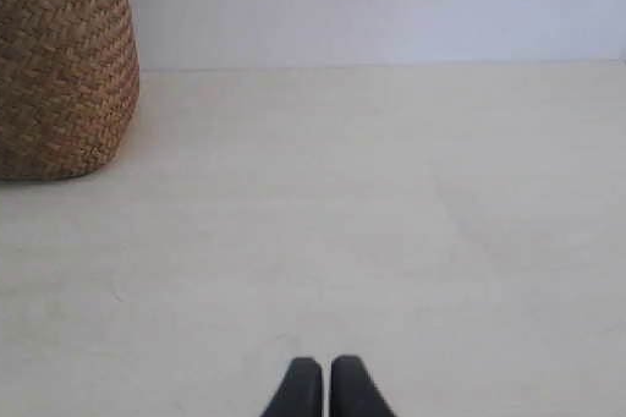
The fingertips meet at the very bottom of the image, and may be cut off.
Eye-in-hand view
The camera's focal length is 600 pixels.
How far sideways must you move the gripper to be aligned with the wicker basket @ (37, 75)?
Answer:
Approximately 19.2cm to the left.
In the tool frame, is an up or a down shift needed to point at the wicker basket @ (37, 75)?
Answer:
Move the gripper up.
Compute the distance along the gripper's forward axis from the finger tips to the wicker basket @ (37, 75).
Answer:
Still 31.5cm.
